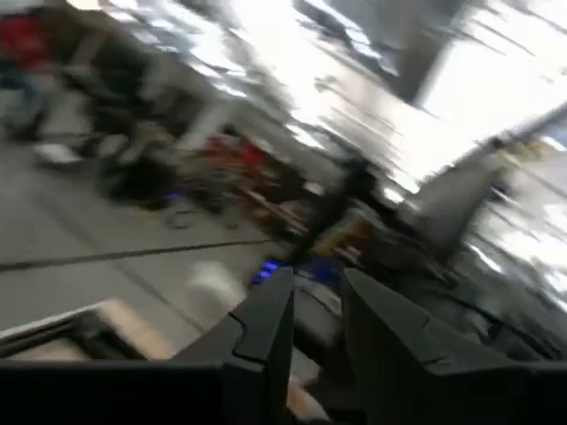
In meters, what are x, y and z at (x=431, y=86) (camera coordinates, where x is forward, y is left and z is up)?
(3.452, -1.337, 1.136)

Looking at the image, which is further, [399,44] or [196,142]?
[196,142]

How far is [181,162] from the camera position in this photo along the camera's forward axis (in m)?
4.58

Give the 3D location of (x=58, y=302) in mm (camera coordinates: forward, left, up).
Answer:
(2076, 1234, -495)

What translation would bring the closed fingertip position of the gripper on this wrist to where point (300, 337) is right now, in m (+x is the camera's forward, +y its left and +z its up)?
(0.753, -0.028, -0.262)

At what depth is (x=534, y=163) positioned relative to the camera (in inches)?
143.23

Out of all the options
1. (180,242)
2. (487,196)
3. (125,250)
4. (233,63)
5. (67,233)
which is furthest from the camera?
(233,63)

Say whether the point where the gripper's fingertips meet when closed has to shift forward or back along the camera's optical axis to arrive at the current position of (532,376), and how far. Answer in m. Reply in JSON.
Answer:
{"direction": "back", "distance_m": 0.073}

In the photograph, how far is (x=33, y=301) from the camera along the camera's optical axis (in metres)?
1.96

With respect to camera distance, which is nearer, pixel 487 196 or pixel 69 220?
pixel 487 196

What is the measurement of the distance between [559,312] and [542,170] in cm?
159.7

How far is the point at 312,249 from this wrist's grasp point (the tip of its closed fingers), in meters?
0.86

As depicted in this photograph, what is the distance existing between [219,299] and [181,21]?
10.147ft

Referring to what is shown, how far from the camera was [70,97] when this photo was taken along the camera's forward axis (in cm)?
384.0

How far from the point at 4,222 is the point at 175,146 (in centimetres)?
232.5

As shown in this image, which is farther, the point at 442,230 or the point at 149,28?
the point at 149,28

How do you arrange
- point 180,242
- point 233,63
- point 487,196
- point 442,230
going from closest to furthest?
point 487,196
point 442,230
point 180,242
point 233,63

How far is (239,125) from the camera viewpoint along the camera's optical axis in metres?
4.58

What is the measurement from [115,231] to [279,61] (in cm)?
254.2

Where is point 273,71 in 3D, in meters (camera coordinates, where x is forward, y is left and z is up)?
(4.378, 0.116, 1.611)

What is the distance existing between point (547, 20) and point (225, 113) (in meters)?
3.17

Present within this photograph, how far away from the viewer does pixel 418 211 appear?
1.22m

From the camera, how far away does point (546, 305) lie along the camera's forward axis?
13.456 ft

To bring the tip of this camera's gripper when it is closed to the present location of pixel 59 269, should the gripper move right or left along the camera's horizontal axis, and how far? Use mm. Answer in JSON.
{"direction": "left", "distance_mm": 1393}

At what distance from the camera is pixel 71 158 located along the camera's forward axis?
3901 mm

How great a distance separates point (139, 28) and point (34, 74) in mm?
1207

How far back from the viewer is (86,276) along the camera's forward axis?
246.7 cm
